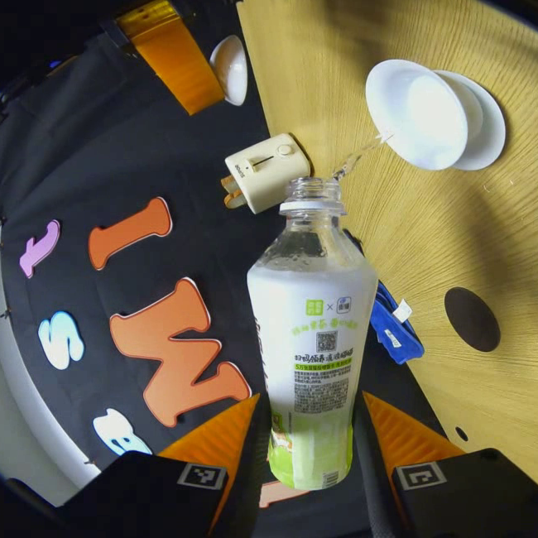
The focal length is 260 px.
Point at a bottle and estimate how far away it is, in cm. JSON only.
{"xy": [310, 279], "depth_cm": 8.7}
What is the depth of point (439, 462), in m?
0.062
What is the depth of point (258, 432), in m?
0.099
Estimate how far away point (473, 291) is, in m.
0.220
